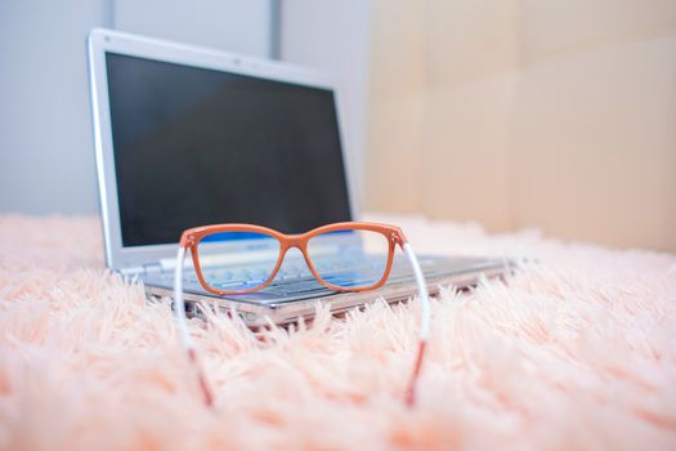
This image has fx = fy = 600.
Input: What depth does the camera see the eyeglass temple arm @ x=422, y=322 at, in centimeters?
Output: It's about 33.6 cm away.
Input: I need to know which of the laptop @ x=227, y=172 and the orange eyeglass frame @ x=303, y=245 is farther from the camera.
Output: The laptop is further.
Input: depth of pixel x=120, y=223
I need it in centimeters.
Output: 48.6 cm, roughly.
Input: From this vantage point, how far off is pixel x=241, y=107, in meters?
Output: Approximately 0.577 m.
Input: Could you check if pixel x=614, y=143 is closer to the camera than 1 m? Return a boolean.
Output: true
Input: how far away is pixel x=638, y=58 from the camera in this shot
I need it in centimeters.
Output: Somewhere near 65.0 cm.
